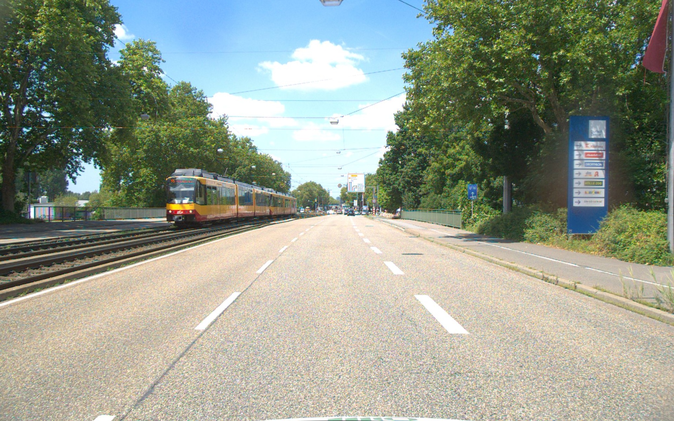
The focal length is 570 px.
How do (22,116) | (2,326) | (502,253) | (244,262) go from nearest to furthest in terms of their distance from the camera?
(2,326)
(244,262)
(502,253)
(22,116)

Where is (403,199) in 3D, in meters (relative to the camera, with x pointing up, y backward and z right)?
(0.97, -73.27, 7.87)

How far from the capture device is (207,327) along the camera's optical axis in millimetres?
7029

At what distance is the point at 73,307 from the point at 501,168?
23892mm

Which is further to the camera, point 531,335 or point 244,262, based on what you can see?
point 244,262

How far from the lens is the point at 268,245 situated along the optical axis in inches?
852

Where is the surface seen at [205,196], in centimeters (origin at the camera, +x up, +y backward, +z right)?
(70, -3937, -952)

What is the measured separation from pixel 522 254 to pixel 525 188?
11.3 meters

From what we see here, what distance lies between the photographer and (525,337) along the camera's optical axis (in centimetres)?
688

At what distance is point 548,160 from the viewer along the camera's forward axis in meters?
26.1

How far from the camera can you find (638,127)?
24.7 metres

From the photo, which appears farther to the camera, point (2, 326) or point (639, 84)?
point (639, 84)

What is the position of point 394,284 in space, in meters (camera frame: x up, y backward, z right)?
(-1.47, -11.32, 1.04)

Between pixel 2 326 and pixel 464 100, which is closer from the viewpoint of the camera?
pixel 2 326

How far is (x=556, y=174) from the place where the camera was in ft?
81.5

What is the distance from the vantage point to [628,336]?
694 centimetres

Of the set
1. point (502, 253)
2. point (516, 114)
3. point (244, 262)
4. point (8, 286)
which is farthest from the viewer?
point (516, 114)

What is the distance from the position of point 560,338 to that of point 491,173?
98.2 feet

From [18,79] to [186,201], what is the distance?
1362 cm

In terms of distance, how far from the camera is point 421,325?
24.3 feet

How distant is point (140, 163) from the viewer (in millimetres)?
72051

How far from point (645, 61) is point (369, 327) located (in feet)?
36.0

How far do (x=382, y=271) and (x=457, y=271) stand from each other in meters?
1.85
